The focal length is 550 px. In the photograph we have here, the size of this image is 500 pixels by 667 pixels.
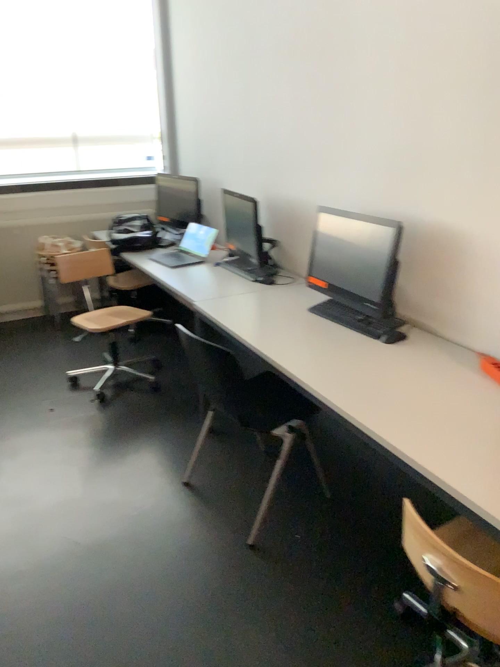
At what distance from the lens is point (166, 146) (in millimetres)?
4625

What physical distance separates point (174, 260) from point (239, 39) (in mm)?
1374

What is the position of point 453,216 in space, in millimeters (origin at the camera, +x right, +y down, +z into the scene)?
(768, -413, 2088)

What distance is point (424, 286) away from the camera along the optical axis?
90.0 inches

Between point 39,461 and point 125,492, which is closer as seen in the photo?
point 125,492

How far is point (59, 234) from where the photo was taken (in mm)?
4645

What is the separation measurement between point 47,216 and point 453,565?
4200mm

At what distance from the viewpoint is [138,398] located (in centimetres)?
335

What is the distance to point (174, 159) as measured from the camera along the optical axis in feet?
14.9

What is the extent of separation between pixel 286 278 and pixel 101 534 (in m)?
1.63

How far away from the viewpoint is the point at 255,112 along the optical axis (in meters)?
3.26

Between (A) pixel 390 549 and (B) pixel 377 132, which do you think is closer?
(A) pixel 390 549

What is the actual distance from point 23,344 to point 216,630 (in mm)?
3022

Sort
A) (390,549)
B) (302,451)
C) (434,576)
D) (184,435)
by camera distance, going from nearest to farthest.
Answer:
(434,576) → (390,549) → (302,451) → (184,435)

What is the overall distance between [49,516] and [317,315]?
4.76 feet

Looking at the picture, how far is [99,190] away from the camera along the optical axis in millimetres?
4738

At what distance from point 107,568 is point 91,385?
158 centimetres

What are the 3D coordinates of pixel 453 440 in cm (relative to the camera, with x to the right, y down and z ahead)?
(57, 32, 154)

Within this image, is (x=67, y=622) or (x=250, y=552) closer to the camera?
(x=67, y=622)

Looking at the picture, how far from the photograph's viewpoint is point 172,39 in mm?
4254

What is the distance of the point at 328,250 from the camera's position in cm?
248

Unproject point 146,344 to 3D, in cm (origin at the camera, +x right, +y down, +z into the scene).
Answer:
(-78, 13, 418)

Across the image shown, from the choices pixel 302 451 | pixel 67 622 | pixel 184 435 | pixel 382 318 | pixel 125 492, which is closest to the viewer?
pixel 67 622
